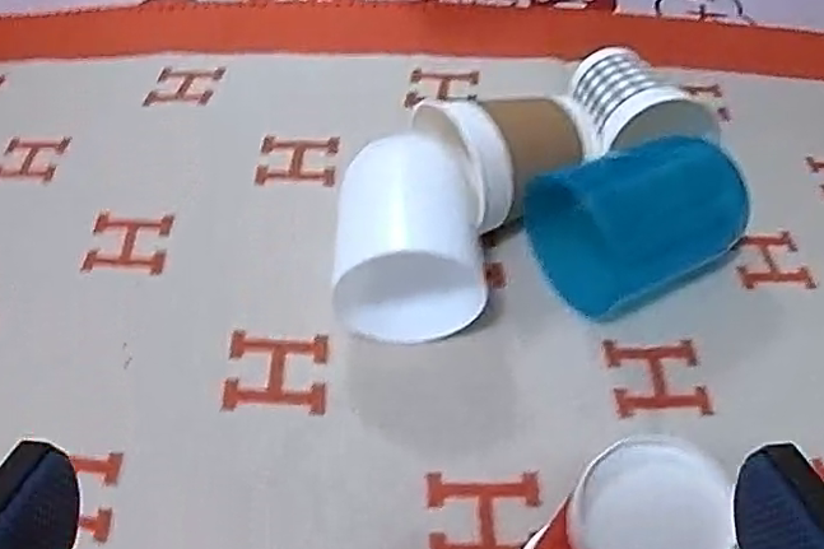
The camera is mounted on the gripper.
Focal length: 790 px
Can the hand, opened 10 centimeters, get around the blue plastic cup? yes
